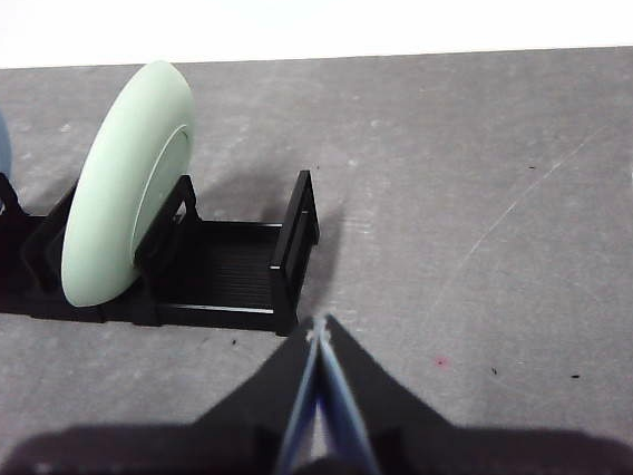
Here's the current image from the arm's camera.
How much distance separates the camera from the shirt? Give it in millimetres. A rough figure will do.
I can't see the shirt here.
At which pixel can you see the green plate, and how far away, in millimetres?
column 127, row 183, 317 mm
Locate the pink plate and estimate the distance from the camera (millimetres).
This photo doesn't show any pink plate.
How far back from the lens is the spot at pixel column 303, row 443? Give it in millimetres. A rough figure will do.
103 mm
